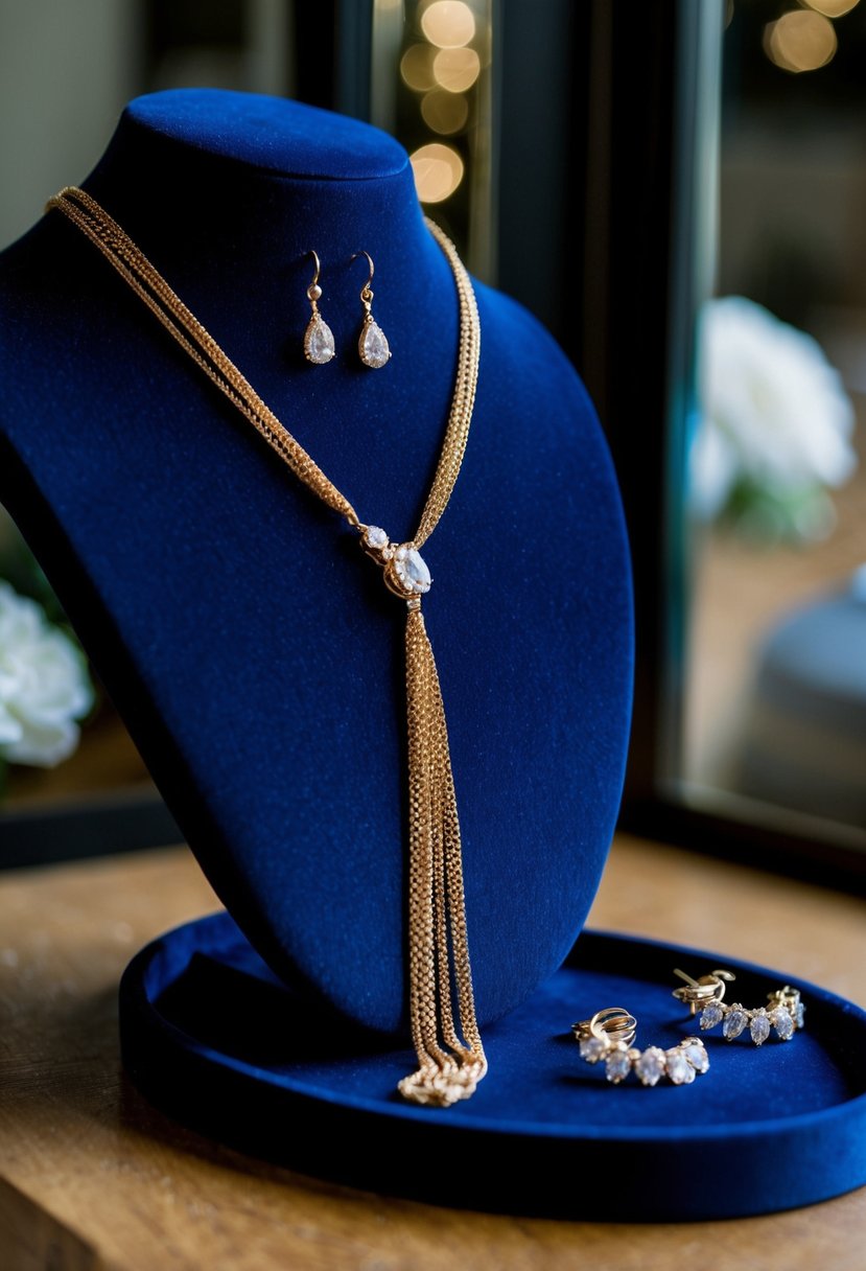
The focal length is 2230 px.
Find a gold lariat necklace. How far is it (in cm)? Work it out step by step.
Pixel: (427, 708)
Edges: (84, 193), (484, 1070)
Span in pixels = √((484 − 84)² + (1070 − 193)²) = 964 px
Physical span ≈ 30.7 cm
Distance from the camera = focal length × physical span / span in pixels = 2230 × 30.7 / 964 = 71.0 cm
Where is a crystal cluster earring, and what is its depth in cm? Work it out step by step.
Pixel: (738, 1014)
Edges: (673, 992), (802, 1023)
Span in pixels = √((802 − 673)² + (1023 − 992)²) = 133 px
Physical span ≈ 4.4 cm
Distance from the camera = focal length × physical span / span in pixels = 2230 × 4.4 / 133 = 73.8 cm
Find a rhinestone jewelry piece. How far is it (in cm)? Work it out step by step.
Pixel: (632, 1059)
Edges: (572, 1033), (705, 1071)
Span in pixels = √((705 − 572)² + (1071 − 1033)²) = 138 px
Physical span ≈ 4.3 cm
Distance from the camera = focal length × physical span / span in pixels = 2230 × 4.3 / 138 = 69.5 cm
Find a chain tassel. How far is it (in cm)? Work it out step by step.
Pixel: (437, 894)
Edges: (418, 600), (448, 1104)
Span in pixels = √((448 − 418)² + (1104 − 600)²) = 505 px
Physical span ≈ 15.9 cm
Distance from the camera = focal length × physical span / span in pixels = 2230 × 15.9 / 505 = 70.2 cm
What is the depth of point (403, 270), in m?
0.761
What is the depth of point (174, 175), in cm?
71.9
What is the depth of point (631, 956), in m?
0.792
